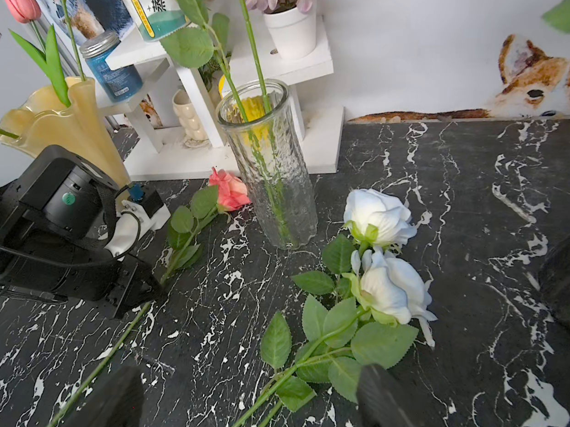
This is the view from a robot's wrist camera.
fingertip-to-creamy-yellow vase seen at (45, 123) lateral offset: 26.7 cm to the left.
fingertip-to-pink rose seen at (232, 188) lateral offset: 3.5 cm to the left.
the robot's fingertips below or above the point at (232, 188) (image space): Below.
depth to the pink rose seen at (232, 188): 49.9 cm.
